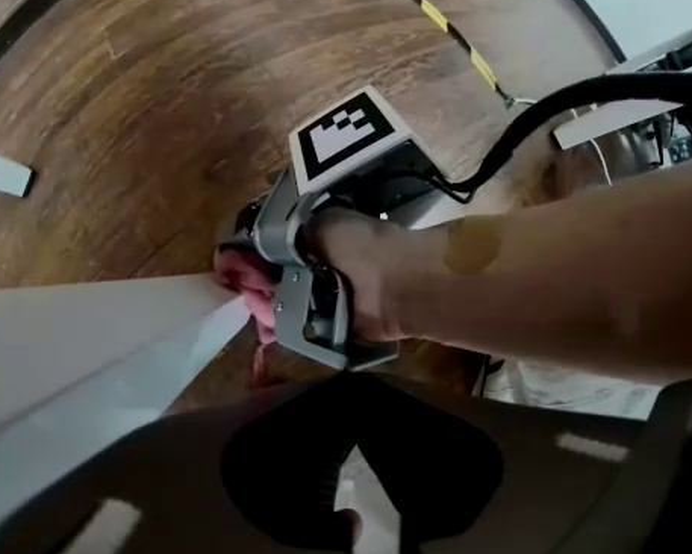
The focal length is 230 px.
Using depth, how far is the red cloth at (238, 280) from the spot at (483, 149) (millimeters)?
approximately 449 millimeters

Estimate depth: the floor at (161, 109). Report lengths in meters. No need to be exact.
approximately 0.23 meters

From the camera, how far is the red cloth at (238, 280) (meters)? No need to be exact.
approximately 0.19 meters

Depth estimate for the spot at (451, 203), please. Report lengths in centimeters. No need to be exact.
approximately 34 centimeters

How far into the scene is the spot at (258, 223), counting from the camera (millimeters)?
approximately 125 millimeters

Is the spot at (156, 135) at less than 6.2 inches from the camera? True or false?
false

